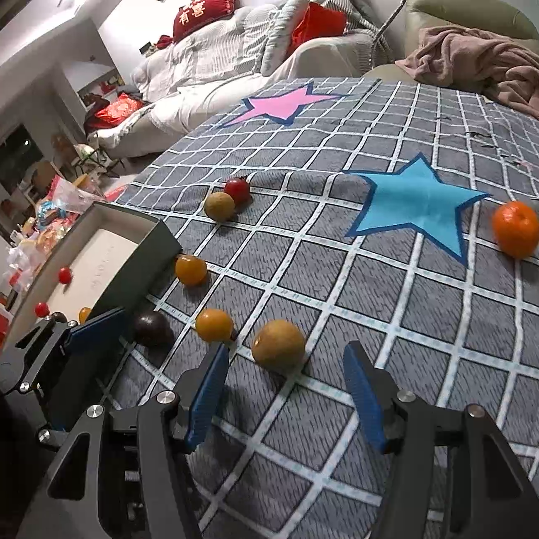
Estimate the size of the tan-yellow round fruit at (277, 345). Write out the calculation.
Real size ≈ 2.6 cm
Edges: (255, 336), (304, 356)
Apparent size = √((304 − 255)² + (356 − 336)²) = 53 px
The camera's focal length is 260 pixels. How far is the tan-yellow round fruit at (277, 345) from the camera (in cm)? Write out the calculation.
Depth = focal length × real size ÷ apparent size = 260 × 2.6 ÷ 53 = 12.8 cm
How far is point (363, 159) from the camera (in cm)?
21.2
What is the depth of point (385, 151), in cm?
21.4
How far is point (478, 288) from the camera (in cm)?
12.2
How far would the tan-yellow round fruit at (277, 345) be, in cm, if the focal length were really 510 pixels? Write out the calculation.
Depth = focal length × real size ÷ apparent size = 510 × 2.6 ÷ 53 = 25.0 cm
